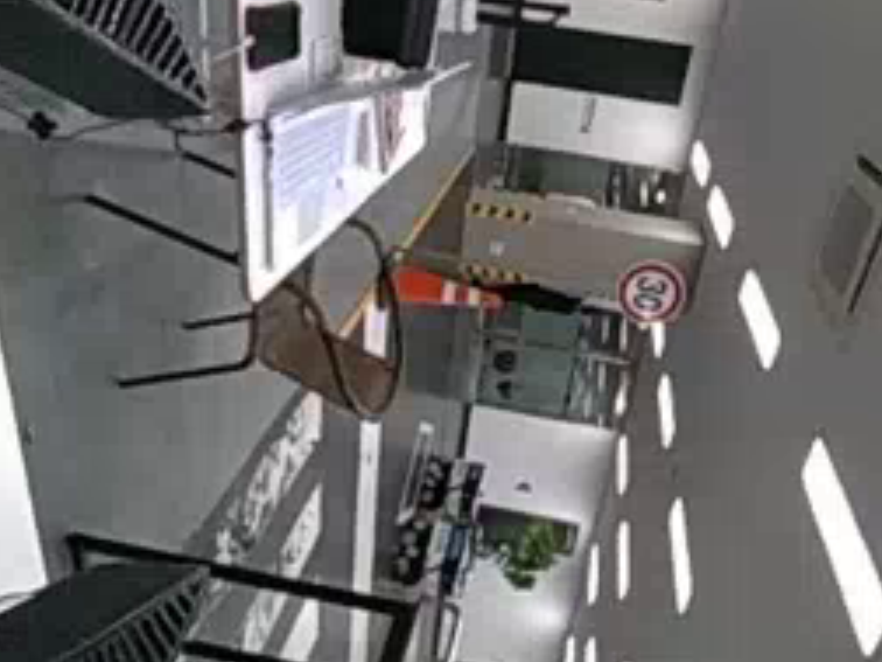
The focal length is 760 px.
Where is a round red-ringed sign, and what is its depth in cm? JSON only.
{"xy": [652, 285], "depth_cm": 499.1}
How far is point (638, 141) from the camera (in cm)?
989.5
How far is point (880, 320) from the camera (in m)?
3.654
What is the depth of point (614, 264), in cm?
829.4
